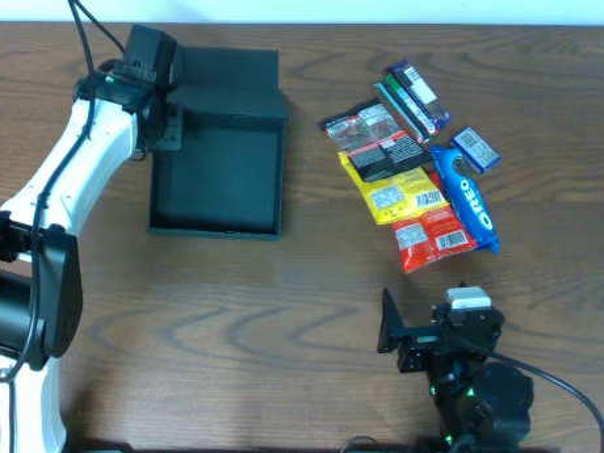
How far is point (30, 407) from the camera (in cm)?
58.7
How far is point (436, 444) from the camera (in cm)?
69.8
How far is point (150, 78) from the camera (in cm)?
68.2
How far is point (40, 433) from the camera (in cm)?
62.5
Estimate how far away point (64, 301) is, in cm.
50.9
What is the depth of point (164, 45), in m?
0.70
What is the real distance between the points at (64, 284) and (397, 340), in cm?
41.2
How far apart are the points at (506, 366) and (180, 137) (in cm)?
47.7
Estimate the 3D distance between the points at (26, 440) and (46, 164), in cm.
29.3
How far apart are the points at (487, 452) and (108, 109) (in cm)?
52.0
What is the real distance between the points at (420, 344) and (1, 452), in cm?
48.2
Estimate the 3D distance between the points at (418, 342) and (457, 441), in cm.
11.3
